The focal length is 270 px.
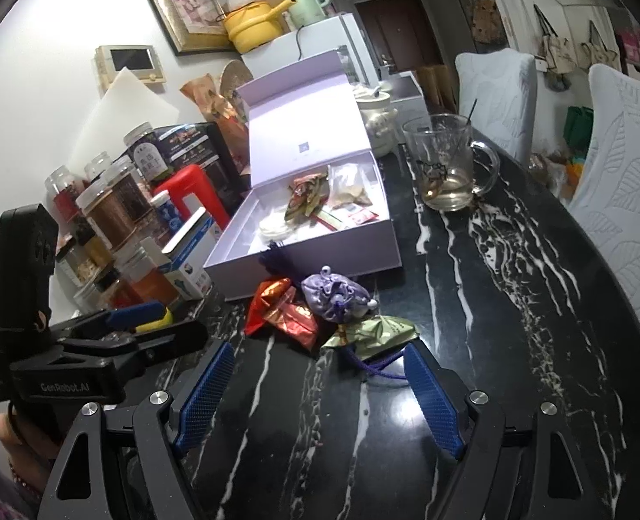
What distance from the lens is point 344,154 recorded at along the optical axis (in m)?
0.419

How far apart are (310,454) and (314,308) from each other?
0.117 meters

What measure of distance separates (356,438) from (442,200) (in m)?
0.280

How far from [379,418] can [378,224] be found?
0.550ft

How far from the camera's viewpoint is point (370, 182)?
0.432m

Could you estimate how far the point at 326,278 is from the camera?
21.7 centimetres

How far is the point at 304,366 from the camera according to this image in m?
0.220

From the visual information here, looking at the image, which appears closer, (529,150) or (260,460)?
(260,460)

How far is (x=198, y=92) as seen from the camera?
17.16 inches

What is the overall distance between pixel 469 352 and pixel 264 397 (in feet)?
0.569

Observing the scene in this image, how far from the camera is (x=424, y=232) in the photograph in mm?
298

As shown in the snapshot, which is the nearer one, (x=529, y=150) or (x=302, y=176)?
(x=302, y=176)

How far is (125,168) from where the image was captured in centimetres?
31.6

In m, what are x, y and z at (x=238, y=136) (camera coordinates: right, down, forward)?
(-0.170, -0.261, 0.503)

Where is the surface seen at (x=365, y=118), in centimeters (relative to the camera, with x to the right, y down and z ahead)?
(8.8, -27.3, 45.8)

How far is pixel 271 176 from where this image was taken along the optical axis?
0.459m

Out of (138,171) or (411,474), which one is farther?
(138,171)

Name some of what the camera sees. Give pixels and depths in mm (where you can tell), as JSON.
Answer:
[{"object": "glass mug", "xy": [448, 164]}, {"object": "green sachet", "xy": [376, 333], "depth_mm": 197}, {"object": "purple pouch", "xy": [335, 298], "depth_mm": 187}]
